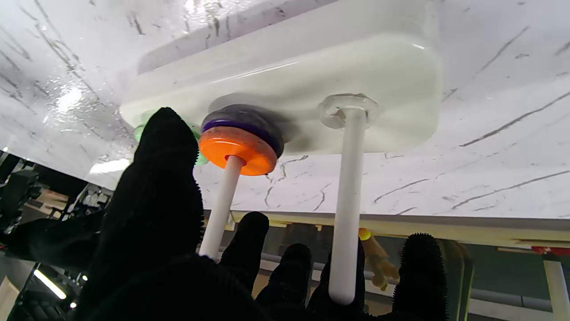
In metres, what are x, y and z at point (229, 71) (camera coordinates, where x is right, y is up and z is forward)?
(-0.024, 0.049, 0.124)

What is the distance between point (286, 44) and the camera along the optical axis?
0.364ft

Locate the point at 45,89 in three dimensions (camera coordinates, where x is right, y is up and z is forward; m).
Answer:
(-0.244, 0.083, 0.254)

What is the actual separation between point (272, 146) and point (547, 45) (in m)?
0.14

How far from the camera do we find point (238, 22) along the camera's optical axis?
0.13 metres

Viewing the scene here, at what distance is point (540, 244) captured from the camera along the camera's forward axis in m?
0.43

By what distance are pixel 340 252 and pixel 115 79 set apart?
226 millimetres

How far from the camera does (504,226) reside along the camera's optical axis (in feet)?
1.53

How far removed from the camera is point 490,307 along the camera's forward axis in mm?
432

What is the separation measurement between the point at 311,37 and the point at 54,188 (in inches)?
75.54

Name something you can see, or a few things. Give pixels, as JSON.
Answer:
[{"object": "purple ring", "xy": [249, 127]}]

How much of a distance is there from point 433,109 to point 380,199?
9.00 inches

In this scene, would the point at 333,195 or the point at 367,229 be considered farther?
the point at 367,229

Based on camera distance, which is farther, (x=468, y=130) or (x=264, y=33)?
(x=468, y=130)

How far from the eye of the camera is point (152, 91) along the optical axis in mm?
161

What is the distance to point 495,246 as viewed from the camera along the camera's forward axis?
46.6 cm

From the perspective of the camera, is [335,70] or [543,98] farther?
[543,98]

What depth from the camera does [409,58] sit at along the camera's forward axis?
3.53 inches
